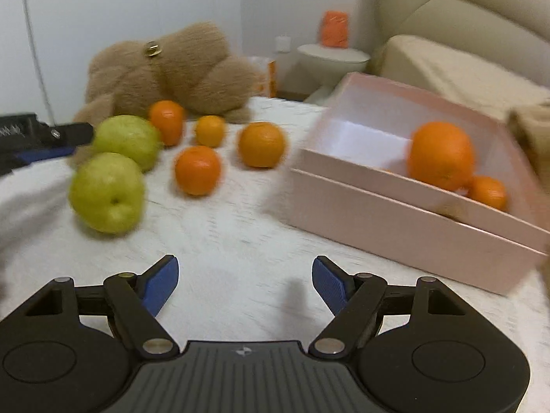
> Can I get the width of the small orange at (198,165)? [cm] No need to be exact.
Approximately 4 centimeters
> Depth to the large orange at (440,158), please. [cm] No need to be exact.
Approximately 20 centimeters
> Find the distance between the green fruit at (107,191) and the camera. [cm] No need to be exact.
Approximately 18 centimeters
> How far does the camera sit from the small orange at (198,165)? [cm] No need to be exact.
Approximately 23 centimeters
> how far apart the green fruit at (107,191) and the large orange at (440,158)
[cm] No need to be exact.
Approximately 26 centimeters
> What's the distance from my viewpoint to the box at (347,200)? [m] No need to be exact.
Approximately 0.18 meters
